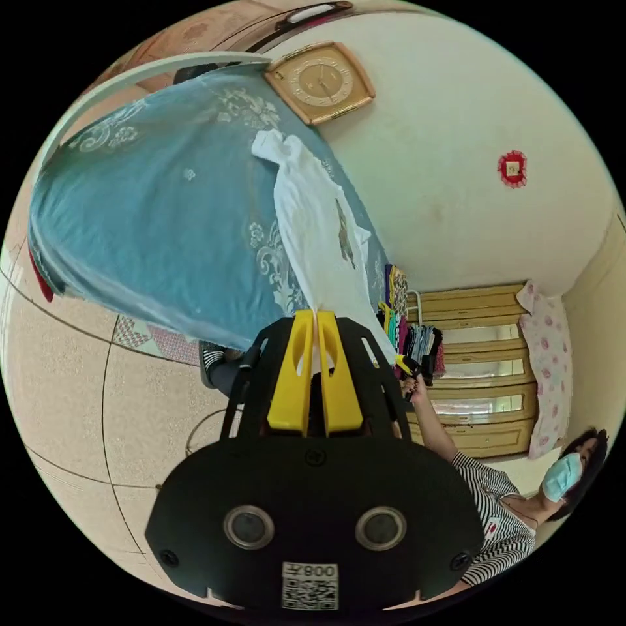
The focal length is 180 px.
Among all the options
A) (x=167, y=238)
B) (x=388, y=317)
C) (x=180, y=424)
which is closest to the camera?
(x=167, y=238)

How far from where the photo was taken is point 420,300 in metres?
2.512

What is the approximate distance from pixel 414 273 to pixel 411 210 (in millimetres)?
1067

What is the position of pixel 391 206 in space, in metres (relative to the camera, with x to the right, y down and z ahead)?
(0.651, -0.938, 1.301)

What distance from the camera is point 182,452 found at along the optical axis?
2.534 ft

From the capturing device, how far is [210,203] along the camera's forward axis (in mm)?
320

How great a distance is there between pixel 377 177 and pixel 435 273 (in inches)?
61.28

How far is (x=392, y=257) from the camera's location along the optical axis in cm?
197.4

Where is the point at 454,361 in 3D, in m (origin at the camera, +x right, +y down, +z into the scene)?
(2.056, 0.646, 2.168)

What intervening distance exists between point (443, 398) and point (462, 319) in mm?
1181

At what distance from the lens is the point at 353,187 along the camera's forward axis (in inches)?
46.48

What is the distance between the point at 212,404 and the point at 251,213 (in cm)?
114.5

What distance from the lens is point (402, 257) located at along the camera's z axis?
6.333 feet

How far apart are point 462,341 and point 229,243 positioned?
2.989 meters

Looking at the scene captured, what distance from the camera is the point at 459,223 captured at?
1208mm

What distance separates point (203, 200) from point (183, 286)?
0.192 m

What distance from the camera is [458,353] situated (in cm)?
215.1

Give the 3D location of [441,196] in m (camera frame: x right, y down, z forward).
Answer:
(0.995, -0.943, 1.032)

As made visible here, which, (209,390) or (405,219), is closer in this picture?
(209,390)

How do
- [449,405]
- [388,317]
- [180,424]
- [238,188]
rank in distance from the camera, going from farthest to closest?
[449,405]
[388,317]
[180,424]
[238,188]

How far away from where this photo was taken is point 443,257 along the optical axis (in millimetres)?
1719

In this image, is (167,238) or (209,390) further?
(209,390)

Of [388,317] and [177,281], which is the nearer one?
[177,281]
